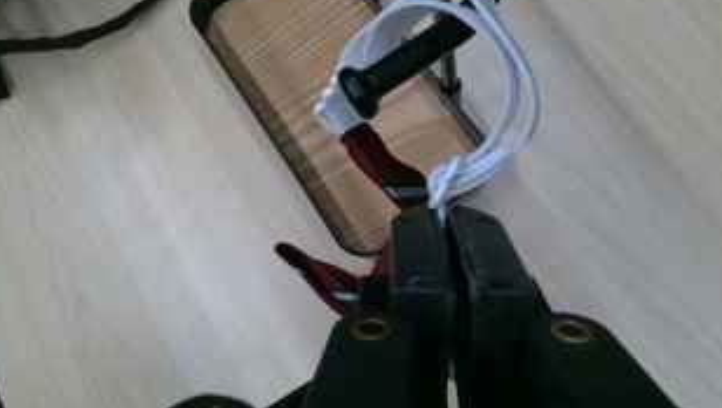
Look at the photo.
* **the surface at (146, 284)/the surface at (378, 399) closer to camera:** The surface at (378, 399)
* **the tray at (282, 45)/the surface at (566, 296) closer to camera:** The surface at (566, 296)
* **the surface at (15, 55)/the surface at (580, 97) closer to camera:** The surface at (580, 97)
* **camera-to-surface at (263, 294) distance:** 309 mm
